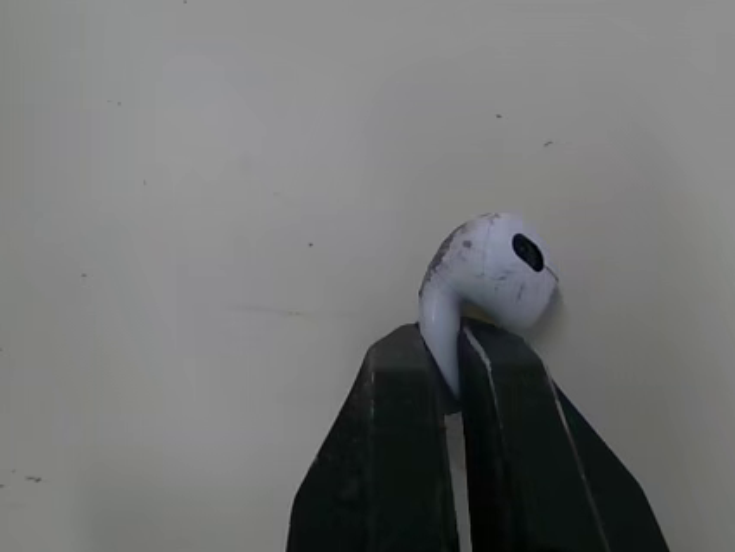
(1) If you measured from the camera, would point <424, 398> or point <682, 388> be closer? Reply in plain English.
Solution: Of point <424, 398> and point <682, 388>, the shallower in depth is point <424, 398>.
(2) How far away from the viewer does point <566, 329> sit? Reply in plain English.
Solution: The distance from the camera to point <566, 329> is 0.101 m.
(3) dist point <682, 388> to point <175, 253>? Reply in plain English.
Solution: The distance of point <682, 388> from point <175, 253> is about 0.083 m.
(4) What is the depth value of point <587, 272>? Reply in plain English.
Solution: The distance from the camera to point <587, 272> is 0.102 m.
(5) Can you tell how far point <189, 364> is from the camera? Reply in plain English.
Solution: From the lens, point <189, 364> is about 0.110 m away.
